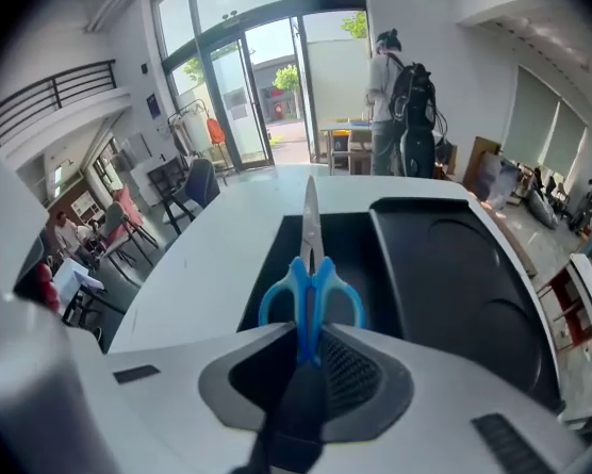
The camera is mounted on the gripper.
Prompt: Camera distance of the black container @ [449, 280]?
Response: From where the picture was taken, the black container @ [449, 280] is about 0.11 meters away.

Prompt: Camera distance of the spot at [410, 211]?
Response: From where the picture was taken, the spot at [410, 211] is about 0.18 meters away.

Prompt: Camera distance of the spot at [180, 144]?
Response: From where the picture was taken, the spot at [180, 144] is about 2.50 meters away.

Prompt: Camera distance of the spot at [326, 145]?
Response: From where the picture was taken, the spot at [326, 145] is about 2.36 meters away.

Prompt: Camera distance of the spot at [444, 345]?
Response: From where the picture was taken, the spot at [444, 345] is about 0.07 meters away.

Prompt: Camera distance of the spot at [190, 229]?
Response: From where the picture was taken, the spot at [190, 229] is about 0.39 meters away.

